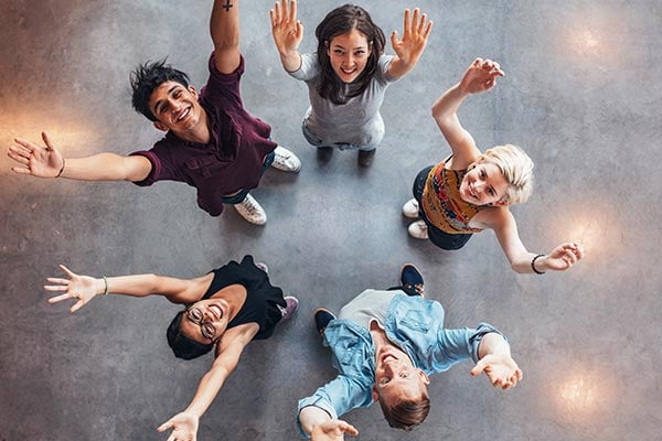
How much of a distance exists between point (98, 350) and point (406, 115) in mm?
2702

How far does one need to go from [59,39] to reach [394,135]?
102 inches

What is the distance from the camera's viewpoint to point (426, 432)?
3.95 metres

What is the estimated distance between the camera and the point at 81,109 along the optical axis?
4.34m

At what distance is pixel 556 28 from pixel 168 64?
2.87m

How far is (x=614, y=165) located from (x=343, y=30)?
98.5 inches

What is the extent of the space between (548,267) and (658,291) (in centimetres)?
178

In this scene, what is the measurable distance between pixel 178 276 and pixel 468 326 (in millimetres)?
2027

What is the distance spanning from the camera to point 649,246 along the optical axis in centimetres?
416

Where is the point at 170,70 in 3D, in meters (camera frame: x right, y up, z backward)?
(-0.75, 0.71, -2.79)

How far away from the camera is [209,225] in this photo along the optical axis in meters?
4.20

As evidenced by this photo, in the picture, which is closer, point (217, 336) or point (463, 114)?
point (217, 336)

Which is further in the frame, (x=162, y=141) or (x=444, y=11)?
(x=444, y=11)

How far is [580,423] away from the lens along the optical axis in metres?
3.98

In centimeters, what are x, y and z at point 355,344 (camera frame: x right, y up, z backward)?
(14, -69, -333)

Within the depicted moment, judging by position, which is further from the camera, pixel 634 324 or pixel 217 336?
pixel 634 324

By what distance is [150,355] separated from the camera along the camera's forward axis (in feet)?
13.3

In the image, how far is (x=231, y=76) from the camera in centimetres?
284

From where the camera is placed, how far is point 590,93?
14.2 feet

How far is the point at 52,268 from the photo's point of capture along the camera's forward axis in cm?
414

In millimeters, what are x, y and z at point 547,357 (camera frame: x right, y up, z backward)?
(1469, -931, -4031)
